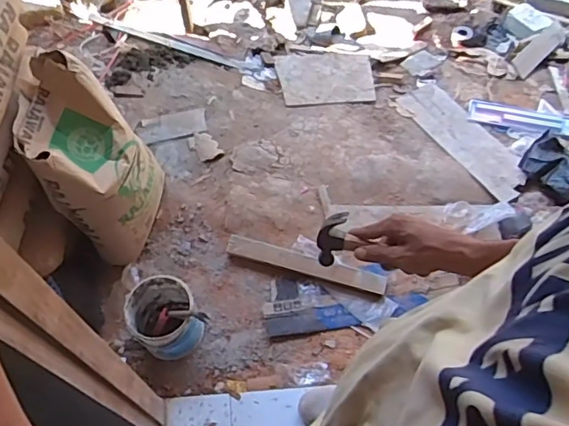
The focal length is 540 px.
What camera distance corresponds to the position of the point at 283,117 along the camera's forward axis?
1970 millimetres

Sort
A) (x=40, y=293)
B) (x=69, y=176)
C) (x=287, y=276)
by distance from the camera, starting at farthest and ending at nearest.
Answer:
(x=287, y=276), (x=69, y=176), (x=40, y=293)

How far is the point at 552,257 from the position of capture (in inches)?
12.96

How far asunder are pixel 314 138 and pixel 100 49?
0.973 meters

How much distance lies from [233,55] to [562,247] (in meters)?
1.985

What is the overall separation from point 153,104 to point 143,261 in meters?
0.627

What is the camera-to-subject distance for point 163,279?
1465 millimetres

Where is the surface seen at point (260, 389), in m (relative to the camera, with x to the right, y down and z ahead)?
(-0.065, 0.482, 1.475)

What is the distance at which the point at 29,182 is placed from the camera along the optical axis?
4.795 ft

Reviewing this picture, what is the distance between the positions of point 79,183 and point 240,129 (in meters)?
0.714

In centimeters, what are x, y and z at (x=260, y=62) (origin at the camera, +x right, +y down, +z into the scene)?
(-9.5, -59.6, 214.1)

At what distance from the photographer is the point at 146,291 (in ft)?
4.881

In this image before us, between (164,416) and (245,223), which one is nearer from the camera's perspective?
(164,416)

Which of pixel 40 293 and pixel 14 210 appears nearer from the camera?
pixel 40 293

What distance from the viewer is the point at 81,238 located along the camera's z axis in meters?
1.623

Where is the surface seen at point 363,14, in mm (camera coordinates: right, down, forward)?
(332, -832, 2267)

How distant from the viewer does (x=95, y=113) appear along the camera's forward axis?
145.5 cm

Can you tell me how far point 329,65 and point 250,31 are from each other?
14.51 inches

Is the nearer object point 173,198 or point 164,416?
point 164,416

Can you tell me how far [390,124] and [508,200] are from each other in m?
0.492

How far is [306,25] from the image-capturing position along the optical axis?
7.431 feet

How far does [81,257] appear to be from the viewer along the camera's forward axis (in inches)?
64.01

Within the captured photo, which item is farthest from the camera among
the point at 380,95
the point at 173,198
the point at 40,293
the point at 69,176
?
the point at 380,95
